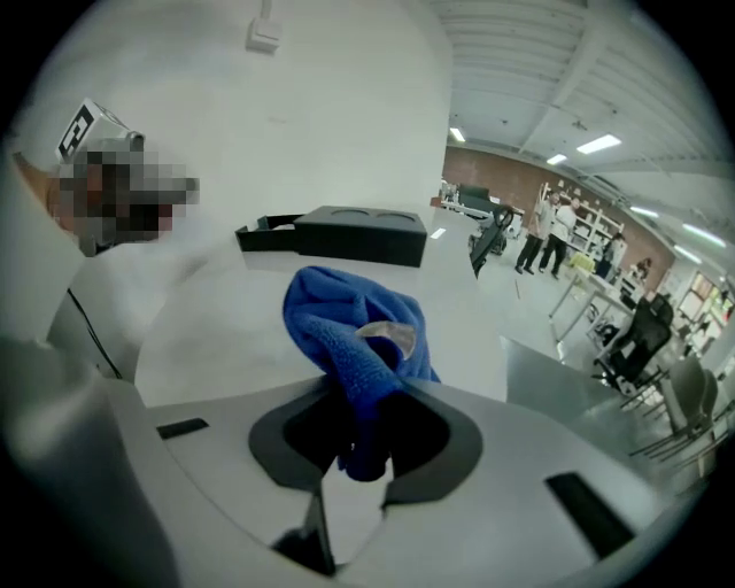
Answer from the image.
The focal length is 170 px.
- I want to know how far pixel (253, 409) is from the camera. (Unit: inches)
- 2.2 in
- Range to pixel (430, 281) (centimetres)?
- 28.5 cm
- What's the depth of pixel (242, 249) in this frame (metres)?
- 0.339 m
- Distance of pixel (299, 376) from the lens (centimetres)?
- 14.9 cm
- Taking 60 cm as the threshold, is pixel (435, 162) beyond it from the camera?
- yes
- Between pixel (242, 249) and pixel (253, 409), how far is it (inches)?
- 15.7 in
